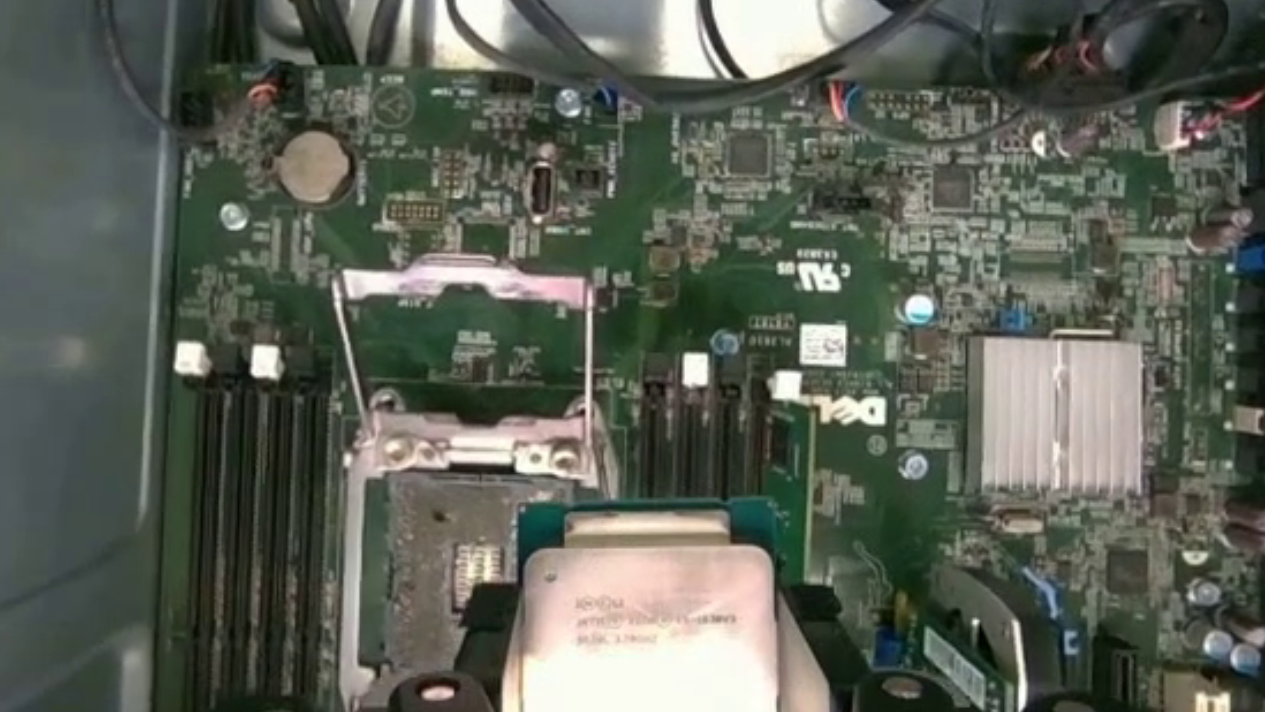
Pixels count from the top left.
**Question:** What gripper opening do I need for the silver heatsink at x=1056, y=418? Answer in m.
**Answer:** 0.046 m

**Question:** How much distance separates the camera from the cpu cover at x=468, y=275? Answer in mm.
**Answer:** 256 mm

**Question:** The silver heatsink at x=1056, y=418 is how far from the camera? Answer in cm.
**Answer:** 24.6 cm

